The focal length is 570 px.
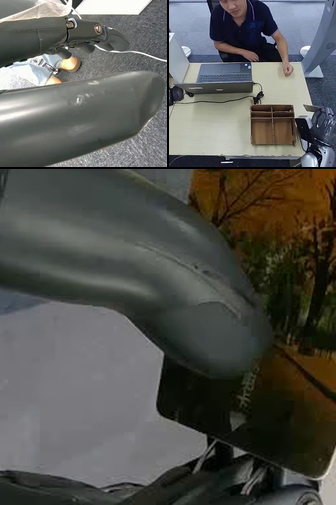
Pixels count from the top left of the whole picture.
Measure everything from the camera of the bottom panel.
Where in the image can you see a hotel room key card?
(303, 241)

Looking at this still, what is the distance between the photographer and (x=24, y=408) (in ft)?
6.960

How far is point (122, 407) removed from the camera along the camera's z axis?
2.553 meters

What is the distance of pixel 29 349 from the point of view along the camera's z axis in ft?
6.202

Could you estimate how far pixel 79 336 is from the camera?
1.985 m

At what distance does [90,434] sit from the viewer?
2561mm

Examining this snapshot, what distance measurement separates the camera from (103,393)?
2369 millimetres
